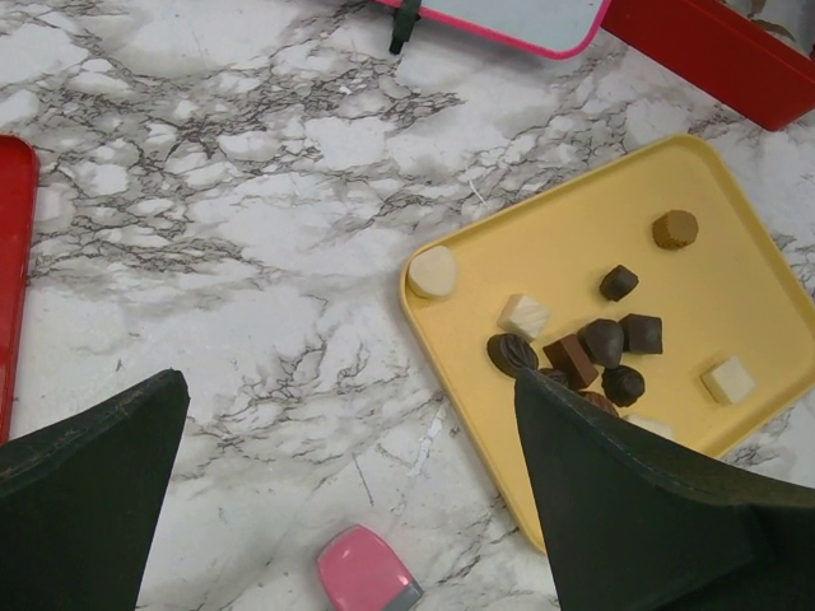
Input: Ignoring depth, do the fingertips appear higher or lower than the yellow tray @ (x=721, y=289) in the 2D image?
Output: Lower.
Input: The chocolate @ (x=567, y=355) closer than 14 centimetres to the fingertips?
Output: No.
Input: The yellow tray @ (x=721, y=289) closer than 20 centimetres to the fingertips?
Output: No.
